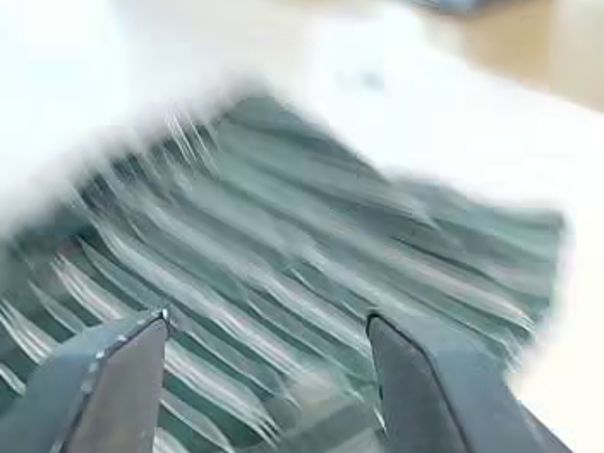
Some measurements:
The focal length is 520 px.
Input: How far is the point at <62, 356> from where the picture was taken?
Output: 2.8in.
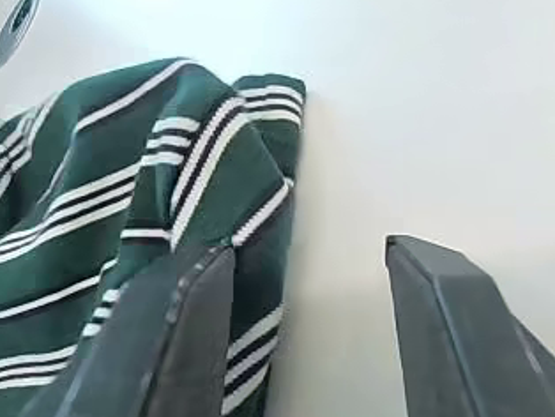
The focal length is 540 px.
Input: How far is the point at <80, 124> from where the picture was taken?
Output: 6.7in.
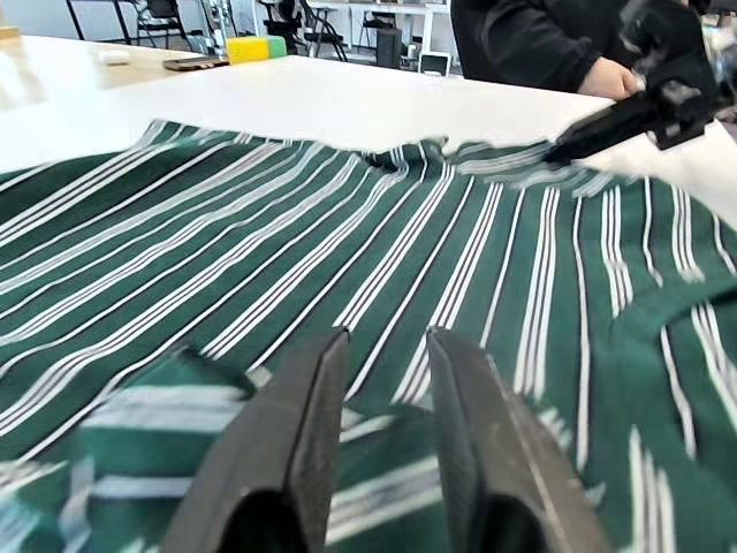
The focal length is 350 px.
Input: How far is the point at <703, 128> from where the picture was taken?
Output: 9.5in.
